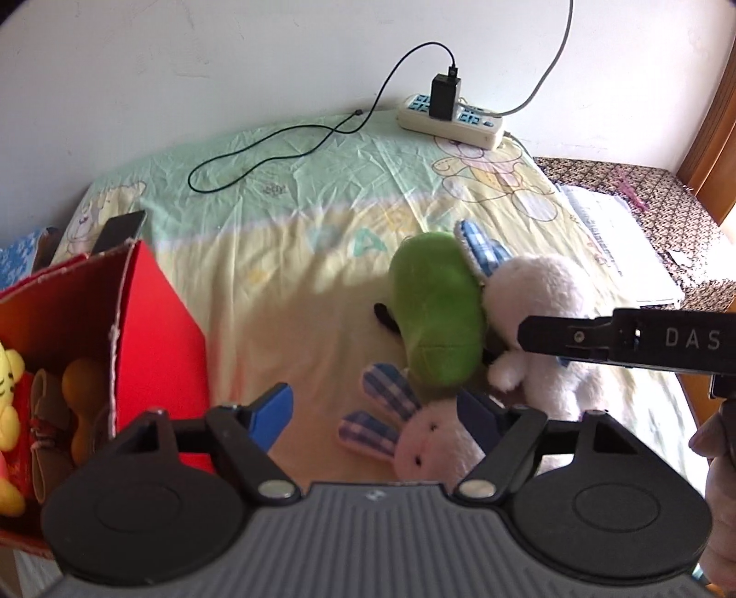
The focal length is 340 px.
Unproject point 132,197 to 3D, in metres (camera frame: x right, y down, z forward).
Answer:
(-0.377, -0.166, 0.401)

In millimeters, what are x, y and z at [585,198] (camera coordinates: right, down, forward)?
(424, -225, 599)

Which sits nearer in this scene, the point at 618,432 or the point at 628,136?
the point at 618,432

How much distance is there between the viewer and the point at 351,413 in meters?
0.244

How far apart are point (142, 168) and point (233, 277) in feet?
1.149

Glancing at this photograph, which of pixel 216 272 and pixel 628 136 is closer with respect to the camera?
pixel 216 272

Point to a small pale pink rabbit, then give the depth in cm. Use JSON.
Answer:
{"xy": [433, 442], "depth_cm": 18.3}

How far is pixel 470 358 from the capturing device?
21.9 cm

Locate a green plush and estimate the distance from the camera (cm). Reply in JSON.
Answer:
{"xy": [437, 318], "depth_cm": 22.9}

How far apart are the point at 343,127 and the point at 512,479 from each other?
0.543 meters

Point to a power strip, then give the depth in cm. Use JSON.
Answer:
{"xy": [451, 120], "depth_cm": 45.3}

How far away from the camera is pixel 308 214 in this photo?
1.232 feet

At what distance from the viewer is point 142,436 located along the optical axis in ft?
0.232

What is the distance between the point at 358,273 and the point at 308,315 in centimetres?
6.5

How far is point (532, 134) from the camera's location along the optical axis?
647 mm

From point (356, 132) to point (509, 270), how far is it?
1.275 feet

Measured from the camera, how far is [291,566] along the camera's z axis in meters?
0.039

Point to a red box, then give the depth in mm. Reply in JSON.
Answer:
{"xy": [151, 331], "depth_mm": 179}

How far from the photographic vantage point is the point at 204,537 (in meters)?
0.041

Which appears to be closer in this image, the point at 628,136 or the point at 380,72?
the point at 380,72

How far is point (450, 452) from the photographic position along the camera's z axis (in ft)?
0.575
